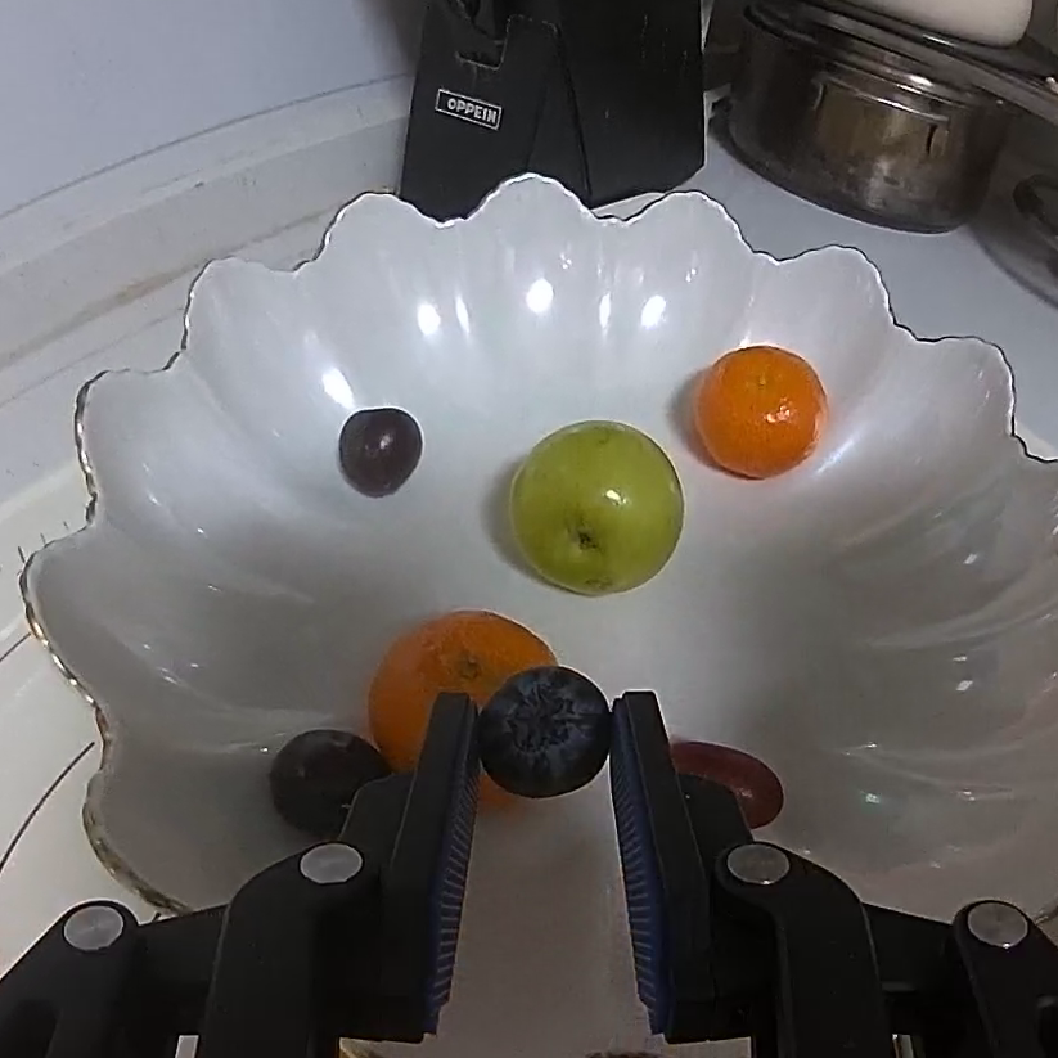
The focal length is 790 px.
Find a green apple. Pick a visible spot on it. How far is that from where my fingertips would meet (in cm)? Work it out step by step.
Where the fingertips would meet: pixel (542, 720), depth ≈ 13.1 cm
Green apple: pixel (594, 507), depth ≈ 20.5 cm
Ahead = object depth - fingertip depth = 20.5 - 13.1 = 7.4 cm
Right of the fingertips ≈ 1.3 cm
Down from the fingertips ≈ -3.7 cm
Total distance = √(ahead² + right² + down²) = √(7.4² + 1.3² + (-3.7)²) = 8.4 cm
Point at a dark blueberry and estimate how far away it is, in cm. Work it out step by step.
Position in the image: (541, 729)
Edge pixels: (530, 669), (559, 794)
Size in the image = √((559 - 530)² + (794 - 669)²) = 128 px
True size ≈ 2.0 cm
Distance from the camera = focal length · true size / size in the image = 790 · 2.0 / 128 = 12.3 cm
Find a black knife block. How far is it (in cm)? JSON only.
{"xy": [553, 1], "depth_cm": 27.9}
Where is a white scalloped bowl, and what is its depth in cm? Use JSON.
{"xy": [876, 440], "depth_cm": 26.2}
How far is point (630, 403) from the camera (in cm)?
28.6
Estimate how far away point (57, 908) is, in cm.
16.0
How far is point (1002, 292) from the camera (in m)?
0.421
